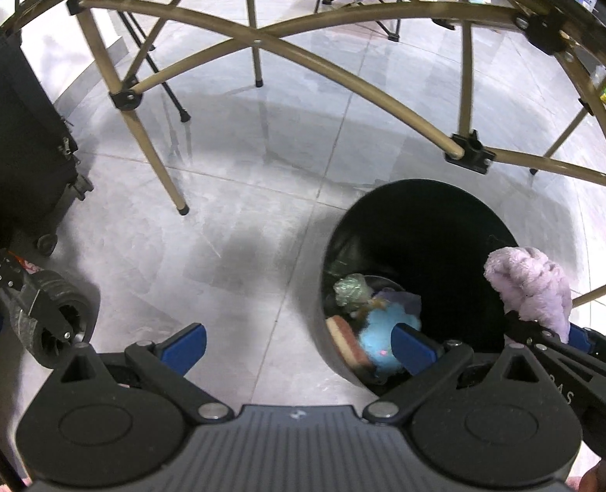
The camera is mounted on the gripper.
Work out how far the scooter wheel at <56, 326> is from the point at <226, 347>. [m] 0.311m.
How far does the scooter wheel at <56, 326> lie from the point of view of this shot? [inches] 13.4in.
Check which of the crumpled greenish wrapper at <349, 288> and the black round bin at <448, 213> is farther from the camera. The crumpled greenish wrapper.
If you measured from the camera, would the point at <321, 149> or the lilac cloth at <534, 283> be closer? The lilac cloth at <534, 283>.
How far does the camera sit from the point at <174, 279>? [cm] 50.2cm.
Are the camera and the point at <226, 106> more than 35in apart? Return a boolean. False
